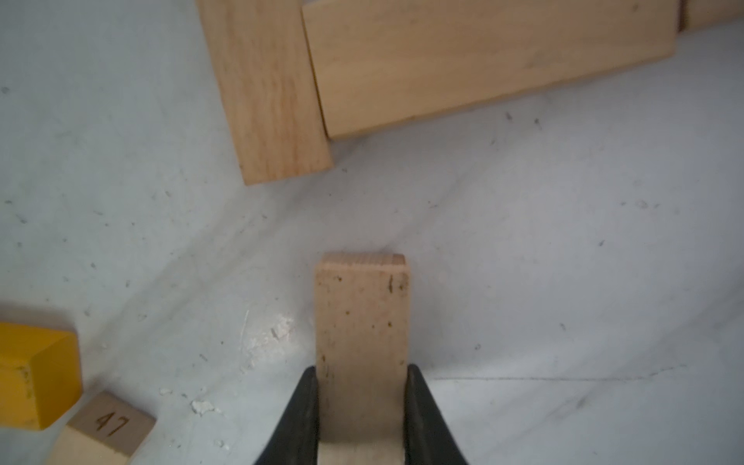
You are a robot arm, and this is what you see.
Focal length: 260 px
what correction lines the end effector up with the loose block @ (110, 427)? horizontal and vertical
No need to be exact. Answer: Along its own axes, the gripper should go toward the loose block @ (110, 427) by 9 centimeters left and 1 centimeter down.
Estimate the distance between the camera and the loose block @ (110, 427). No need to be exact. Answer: Relative to the camera, the loose block @ (110, 427) sits at a depth of 10 centimeters.
